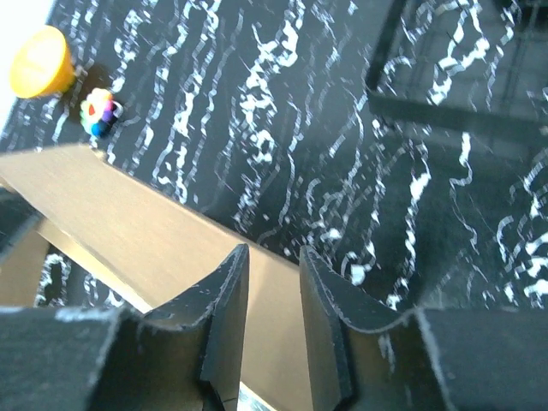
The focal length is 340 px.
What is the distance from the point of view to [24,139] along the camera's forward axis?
585 millimetres

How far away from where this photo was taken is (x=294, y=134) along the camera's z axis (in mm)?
404

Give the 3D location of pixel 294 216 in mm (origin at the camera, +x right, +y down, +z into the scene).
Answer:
(19, 8, 382)

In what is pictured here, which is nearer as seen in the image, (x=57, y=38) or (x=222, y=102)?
(x=222, y=102)

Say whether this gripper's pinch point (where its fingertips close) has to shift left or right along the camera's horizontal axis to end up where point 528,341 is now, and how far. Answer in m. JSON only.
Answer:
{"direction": "right", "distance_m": 0.026}

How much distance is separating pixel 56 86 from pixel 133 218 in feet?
1.582

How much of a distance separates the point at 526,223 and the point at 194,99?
1.367 feet

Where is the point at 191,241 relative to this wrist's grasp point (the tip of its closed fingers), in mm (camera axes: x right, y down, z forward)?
(-48, 0, 45)

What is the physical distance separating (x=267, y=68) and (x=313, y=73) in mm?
65

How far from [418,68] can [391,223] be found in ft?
0.581

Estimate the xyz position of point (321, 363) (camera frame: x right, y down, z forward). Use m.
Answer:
(0.010, 0.036, 0.079)

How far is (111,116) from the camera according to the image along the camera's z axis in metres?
0.513

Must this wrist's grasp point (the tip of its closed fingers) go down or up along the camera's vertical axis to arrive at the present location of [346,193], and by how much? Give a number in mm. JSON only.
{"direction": "up", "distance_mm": 36}

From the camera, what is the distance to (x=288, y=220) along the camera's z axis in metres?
0.383

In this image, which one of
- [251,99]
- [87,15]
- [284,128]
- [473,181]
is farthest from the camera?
[87,15]

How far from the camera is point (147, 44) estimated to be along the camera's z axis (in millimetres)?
529

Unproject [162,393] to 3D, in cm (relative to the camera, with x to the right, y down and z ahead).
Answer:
(-1.7, 2.7, 4.9)

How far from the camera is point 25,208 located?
0.241 meters

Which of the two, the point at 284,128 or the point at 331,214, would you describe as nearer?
the point at 331,214

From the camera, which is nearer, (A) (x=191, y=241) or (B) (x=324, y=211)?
(A) (x=191, y=241)

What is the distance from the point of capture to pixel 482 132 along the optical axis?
0.303 meters

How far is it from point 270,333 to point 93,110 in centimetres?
49.7

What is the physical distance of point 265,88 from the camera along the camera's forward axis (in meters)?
0.433

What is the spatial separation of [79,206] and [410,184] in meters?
0.296

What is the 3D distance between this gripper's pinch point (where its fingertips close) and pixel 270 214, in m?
0.244

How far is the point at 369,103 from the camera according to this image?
328 mm

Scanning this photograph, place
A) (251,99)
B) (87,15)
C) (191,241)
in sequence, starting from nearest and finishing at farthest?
(191,241), (251,99), (87,15)
